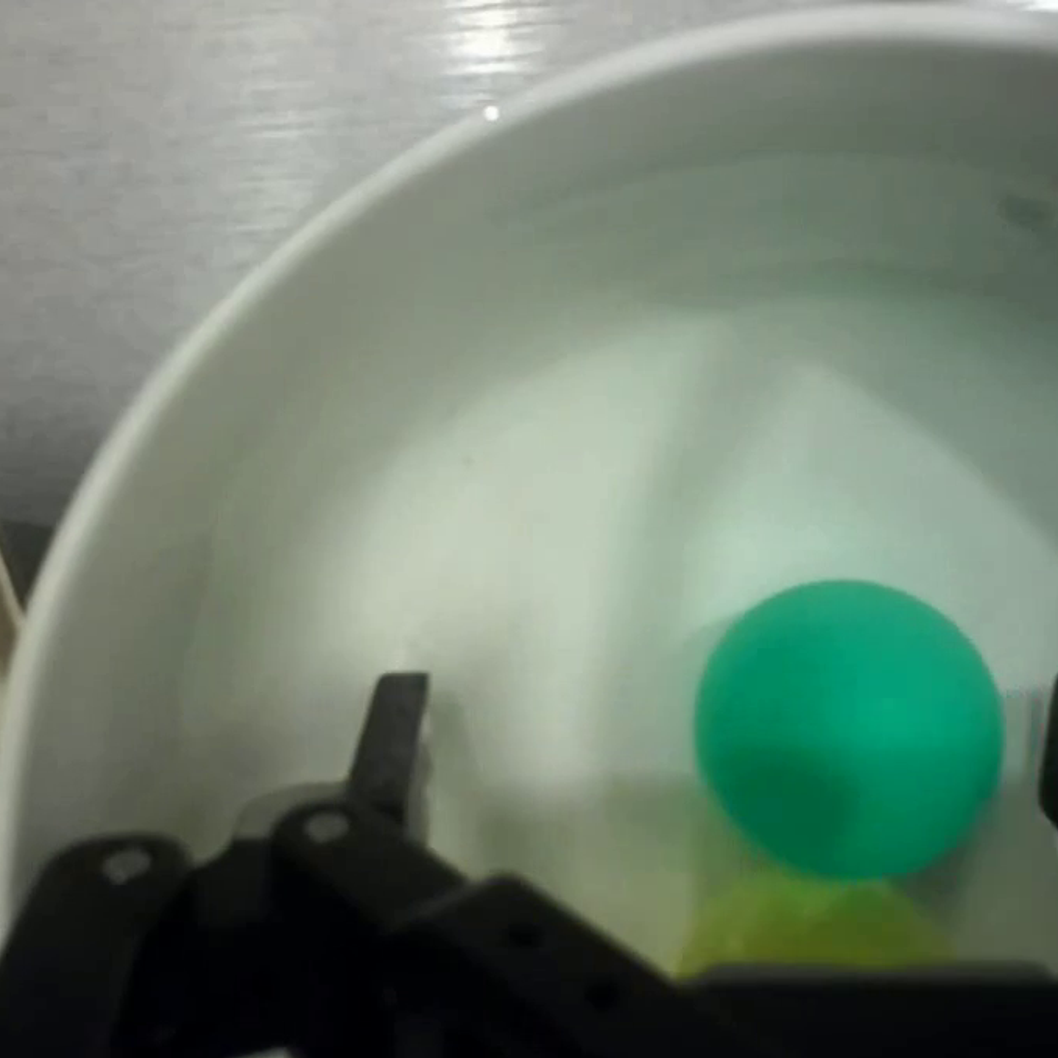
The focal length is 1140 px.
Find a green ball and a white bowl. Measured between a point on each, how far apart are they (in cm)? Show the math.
Green ball: at (851, 695), depth ≈ 16.1 cm
White bowl: at (719, 340), depth ≈ 15.3 cm
Gap across the image ≈ 5.2 cm
Depth gap = 16.1 - 15.3 = 0.8 cm
Total distance = sqrt(gap across the image^2 + depth gap^2) = sqrt(5.2^2 + 0.8^2) = 5.3 cm
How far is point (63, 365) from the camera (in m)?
0.188
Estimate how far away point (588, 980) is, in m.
0.087
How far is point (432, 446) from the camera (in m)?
0.154
